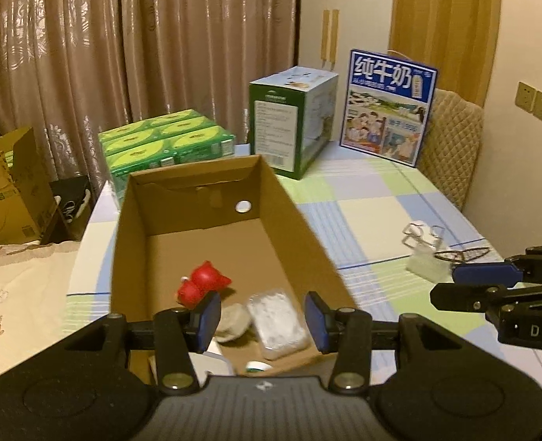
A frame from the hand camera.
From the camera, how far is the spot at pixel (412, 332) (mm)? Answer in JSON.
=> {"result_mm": 79}
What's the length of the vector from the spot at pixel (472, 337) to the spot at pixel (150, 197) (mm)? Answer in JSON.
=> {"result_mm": 541}
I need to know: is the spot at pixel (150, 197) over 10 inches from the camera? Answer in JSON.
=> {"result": true}
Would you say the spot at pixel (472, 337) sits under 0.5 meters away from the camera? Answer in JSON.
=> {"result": true}
